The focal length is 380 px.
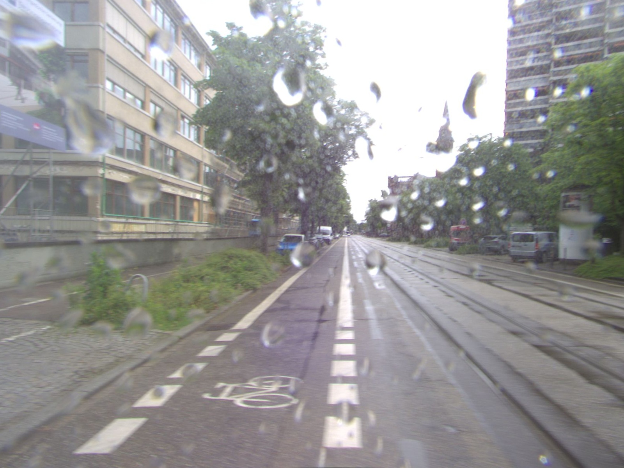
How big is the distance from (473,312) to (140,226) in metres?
29.4

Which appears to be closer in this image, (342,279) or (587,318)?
(587,318)

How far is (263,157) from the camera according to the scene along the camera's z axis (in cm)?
1734

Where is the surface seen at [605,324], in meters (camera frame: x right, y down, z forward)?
(5.20, 1.54, 6.47)

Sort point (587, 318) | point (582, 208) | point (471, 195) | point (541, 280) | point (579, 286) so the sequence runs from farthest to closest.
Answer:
point (471, 195), point (582, 208), point (541, 280), point (579, 286), point (587, 318)

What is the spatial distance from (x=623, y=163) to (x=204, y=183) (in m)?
38.0

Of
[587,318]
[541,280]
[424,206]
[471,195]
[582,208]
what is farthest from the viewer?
[424,206]

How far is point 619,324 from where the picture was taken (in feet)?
21.0

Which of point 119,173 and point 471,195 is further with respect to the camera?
point 471,195

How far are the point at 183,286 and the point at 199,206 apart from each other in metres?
36.4

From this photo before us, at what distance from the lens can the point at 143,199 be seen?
32.2 meters

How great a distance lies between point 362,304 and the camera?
8.26 meters

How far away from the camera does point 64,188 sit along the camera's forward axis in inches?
1056

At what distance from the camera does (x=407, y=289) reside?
10.4m

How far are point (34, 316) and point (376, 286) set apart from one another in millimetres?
7695

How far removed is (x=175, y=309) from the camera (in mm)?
6854

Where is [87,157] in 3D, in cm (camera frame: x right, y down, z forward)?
(-1485, -484, 2638)

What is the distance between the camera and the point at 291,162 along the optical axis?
1495 cm

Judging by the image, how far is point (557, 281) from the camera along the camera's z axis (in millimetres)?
13212

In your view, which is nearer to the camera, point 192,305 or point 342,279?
point 192,305

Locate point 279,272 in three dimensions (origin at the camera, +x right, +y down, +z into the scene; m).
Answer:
(-1.19, 1.39, 14.48)

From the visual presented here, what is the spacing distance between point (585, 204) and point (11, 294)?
23919 mm

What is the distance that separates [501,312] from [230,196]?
47.8 metres
